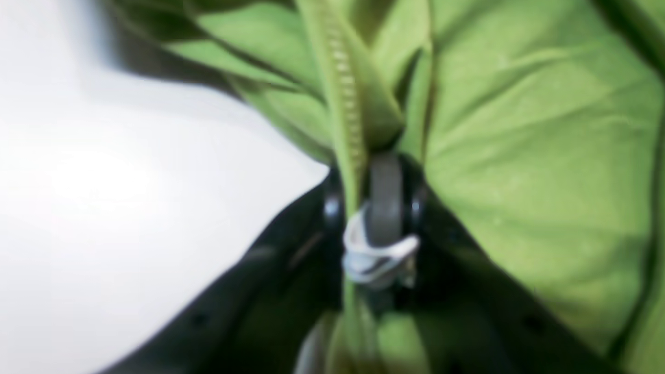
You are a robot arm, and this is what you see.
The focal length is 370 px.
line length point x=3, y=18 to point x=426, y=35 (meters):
0.136
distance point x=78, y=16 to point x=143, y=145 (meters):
0.048
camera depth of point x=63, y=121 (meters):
0.127
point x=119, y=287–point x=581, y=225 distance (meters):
0.157
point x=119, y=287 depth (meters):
0.122
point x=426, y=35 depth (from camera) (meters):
0.119
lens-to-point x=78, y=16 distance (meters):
0.132
